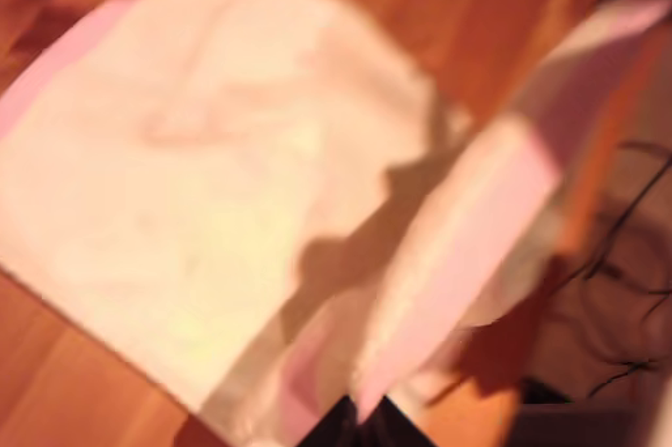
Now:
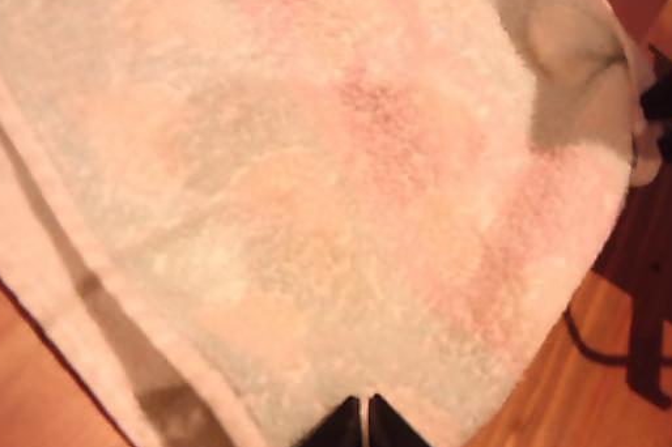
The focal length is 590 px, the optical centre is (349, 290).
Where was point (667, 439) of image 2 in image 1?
[513, 373]
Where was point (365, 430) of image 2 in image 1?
on the gripper
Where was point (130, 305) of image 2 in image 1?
[198, 375]
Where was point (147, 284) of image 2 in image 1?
[204, 364]
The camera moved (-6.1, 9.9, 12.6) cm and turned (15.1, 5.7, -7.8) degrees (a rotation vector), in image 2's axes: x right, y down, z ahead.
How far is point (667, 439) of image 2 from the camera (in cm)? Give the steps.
Same point in image 1: (513, 373)
Lens distortion: small
With the camera's turn undone = (513, 373) rotated by (-15.1, -5.7, 7.8) degrees = (437, 557)
Disparity in x = 437 − 667 = -230 px
Pixels from centre = 437 − 349 = 88 px
Depth = (focal length × move right − pixels from centre × move ahead) ÷ disparity = (590 × (-6.1) − 88 × 12.6) ÷ (-230) = (-3599 − 1108.8) ÷ (-230) = -4707.8 ÷ (-230) = 20.5 cm
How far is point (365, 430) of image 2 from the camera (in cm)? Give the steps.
Same point in image 1: it moves with the camera, so can't triangulate
Estimated depth ≈ 12.3 cm
